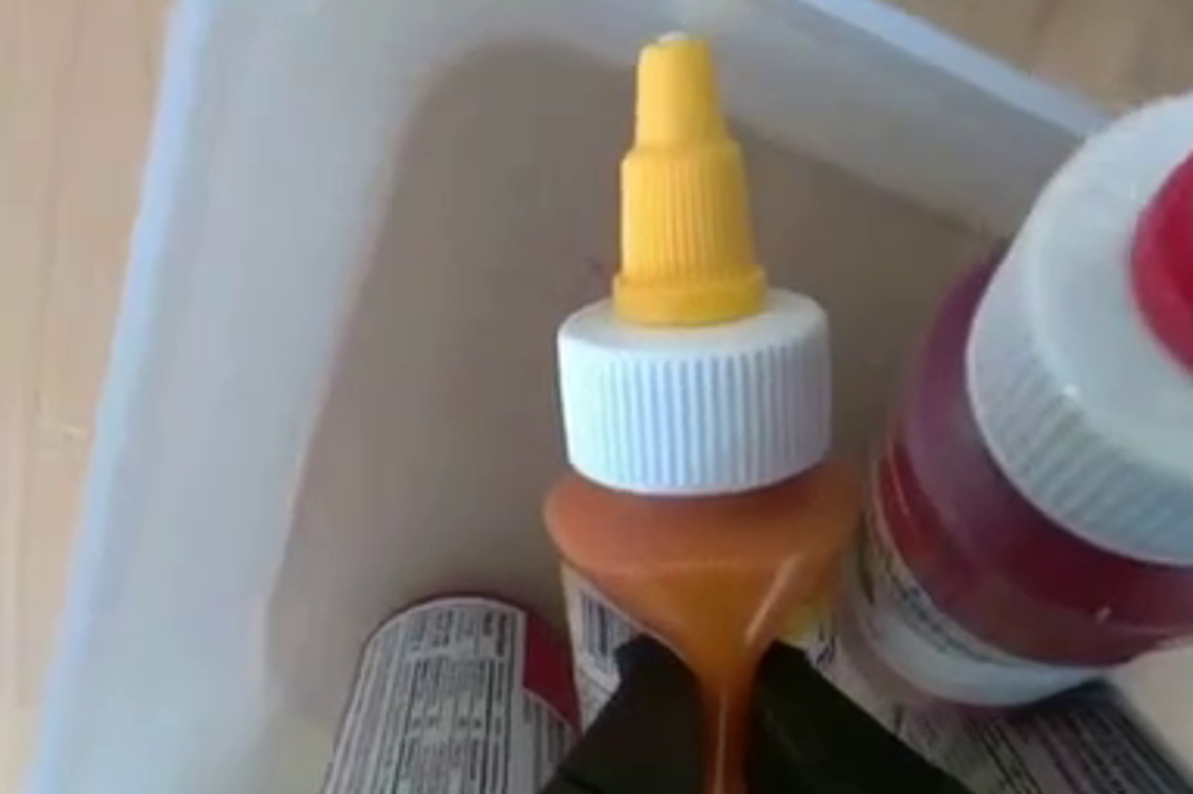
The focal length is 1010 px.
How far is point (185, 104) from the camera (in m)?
0.126
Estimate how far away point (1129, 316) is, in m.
0.075
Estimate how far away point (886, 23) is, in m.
0.129
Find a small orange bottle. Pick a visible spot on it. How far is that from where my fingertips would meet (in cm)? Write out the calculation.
Where the fingertips would meet: at (727, 692), depth ≈ 10.9 cm
Small orange bottle: at (705, 505), depth ≈ 9.7 cm
Forward = object depth - fingertip depth = 9.7 - 10.9 = -1.2 cm
Right of the fingertips ≈ -0.3 cm
Down from the fingertips ≈ -2.0 cm
Straight-line distance = √(forward² + right² + down²) = √((-1.2)² + (-0.3)² + (-2.0)²) = 2.4 cm
